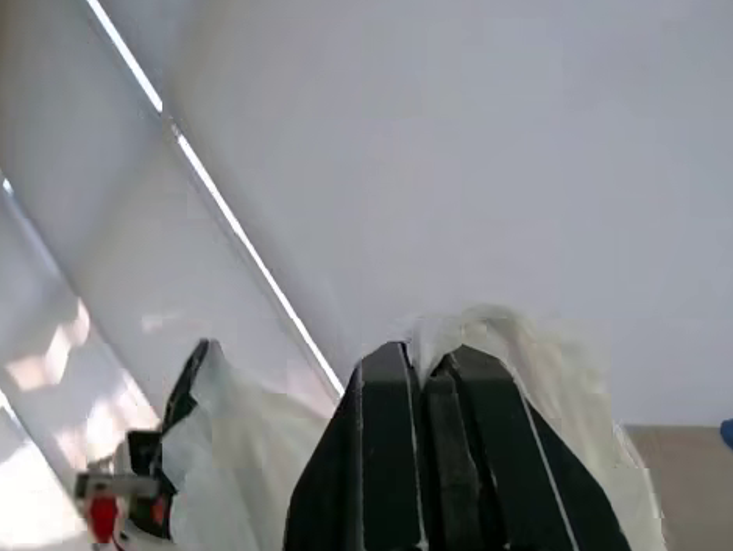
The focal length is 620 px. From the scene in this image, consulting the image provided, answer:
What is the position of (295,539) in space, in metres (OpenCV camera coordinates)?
(-0.008, 0.028, 0.064)

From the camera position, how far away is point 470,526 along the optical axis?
6.2cm

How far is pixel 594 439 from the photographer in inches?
4.73

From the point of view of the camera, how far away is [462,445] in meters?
0.070

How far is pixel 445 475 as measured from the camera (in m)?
0.067

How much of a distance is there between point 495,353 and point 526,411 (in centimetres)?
3.9

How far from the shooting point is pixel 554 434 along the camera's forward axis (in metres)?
0.073

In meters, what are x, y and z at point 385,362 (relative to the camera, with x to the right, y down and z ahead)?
(0.003, 0.012, 0.087)

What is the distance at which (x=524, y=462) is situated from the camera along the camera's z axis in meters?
0.066

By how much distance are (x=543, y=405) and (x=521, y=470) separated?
54mm

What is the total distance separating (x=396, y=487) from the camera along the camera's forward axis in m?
0.063

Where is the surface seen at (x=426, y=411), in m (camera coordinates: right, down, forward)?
(0.007, 0.017, 0.076)

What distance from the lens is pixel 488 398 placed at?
7.6 cm

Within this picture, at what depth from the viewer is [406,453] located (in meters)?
0.067
